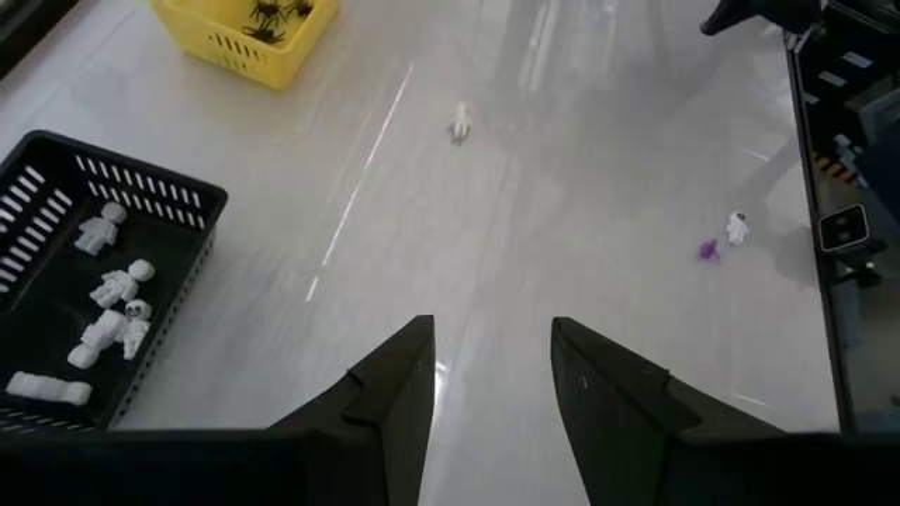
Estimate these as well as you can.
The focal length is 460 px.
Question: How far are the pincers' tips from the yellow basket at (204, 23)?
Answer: About 34.2 centimeters straight-line.

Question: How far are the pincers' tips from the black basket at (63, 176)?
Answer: About 30.9 centimeters straight-line.

